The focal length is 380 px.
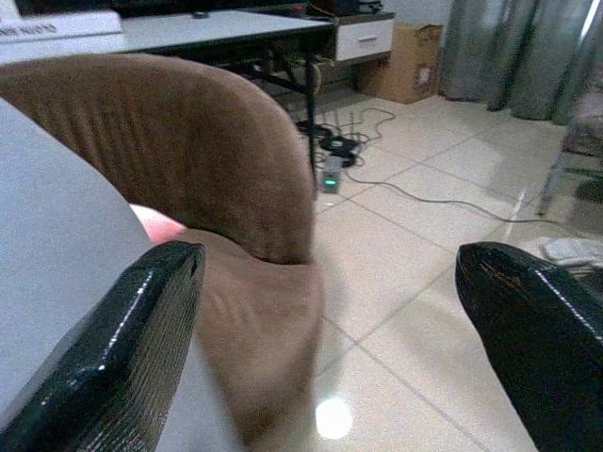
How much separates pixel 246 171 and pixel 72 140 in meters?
0.382

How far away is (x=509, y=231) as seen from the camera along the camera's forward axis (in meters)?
1.361

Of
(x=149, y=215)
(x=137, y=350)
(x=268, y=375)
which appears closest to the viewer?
(x=137, y=350)

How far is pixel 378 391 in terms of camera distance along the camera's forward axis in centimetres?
89.1

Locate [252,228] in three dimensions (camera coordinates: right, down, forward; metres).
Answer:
(-0.093, 0.010, 0.727)

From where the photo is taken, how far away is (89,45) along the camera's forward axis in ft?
3.471

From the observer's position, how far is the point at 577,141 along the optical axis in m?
1.255

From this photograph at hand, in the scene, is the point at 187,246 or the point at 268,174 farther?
the point at 268,174

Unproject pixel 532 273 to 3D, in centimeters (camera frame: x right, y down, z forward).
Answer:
(4.5, 1.0, 7.4)

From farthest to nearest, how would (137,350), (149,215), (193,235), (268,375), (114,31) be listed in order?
1. (114,31)
2. (193,235)
3. (149,215)
4. (268,375)
5. (137,350)

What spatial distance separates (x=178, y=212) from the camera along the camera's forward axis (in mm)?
844

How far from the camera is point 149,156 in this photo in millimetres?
803

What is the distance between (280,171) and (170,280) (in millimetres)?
610

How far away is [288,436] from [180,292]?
853mm

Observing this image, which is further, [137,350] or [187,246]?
[187,246]

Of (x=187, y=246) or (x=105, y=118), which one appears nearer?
(x=187, y=246)

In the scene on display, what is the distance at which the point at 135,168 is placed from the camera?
805 mm

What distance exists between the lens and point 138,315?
2.58 inches

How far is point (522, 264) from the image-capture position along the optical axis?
77 mm

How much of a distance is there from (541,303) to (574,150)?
1.498 meters

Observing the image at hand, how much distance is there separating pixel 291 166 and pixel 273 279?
0.688ft

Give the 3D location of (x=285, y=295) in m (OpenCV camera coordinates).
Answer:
(-0.029, 0.128, 0.680)

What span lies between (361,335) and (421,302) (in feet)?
0.711
